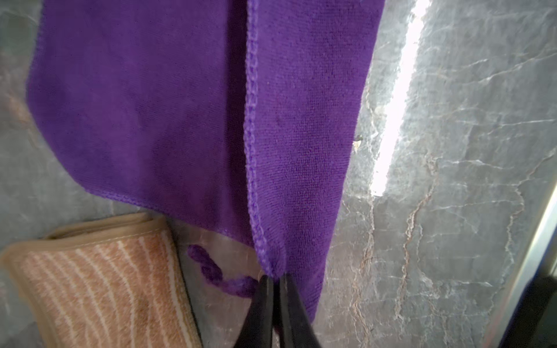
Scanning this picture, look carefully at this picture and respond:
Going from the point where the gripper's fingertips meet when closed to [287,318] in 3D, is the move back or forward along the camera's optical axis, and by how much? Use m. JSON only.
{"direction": "back", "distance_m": 0.028}

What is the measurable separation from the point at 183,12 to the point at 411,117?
13.5 centimetres

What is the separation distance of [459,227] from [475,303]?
0.06 meters

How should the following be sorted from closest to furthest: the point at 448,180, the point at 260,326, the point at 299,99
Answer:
the point at 260,326 → the point at 299,99 → the point at 448,180

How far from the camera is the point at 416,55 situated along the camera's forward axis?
110 millimetres

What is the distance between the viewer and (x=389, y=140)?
0.392 ft

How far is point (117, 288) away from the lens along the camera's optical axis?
0.14 meters

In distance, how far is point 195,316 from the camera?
0.16 metres

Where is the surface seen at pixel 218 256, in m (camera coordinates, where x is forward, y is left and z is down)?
(0.149, 0.044, 0.060)

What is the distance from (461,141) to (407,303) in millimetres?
108

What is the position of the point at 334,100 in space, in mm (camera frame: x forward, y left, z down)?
(97, -29, -34)

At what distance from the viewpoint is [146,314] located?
14.2 centimetres

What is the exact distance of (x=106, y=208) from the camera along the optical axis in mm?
153

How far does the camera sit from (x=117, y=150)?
115mm

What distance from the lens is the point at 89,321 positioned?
0.14 m

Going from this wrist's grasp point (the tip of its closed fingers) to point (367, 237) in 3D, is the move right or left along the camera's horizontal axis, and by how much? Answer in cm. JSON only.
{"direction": "right", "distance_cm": 6.2}

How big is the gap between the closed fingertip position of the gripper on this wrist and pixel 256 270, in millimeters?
58

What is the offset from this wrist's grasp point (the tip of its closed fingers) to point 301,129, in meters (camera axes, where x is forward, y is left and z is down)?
(0.001, -0.012, -0.070)

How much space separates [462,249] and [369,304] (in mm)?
71

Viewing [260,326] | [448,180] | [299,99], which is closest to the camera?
[260,326]

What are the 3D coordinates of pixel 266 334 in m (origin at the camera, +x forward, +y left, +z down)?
(0.061, 0.003, 0.048)

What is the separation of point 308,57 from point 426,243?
0.431 ft

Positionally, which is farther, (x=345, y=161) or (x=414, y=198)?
(x=414, y=198)

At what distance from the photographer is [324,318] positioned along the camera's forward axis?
0.15m

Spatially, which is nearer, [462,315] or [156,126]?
[156,126]

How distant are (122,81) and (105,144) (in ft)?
0.12
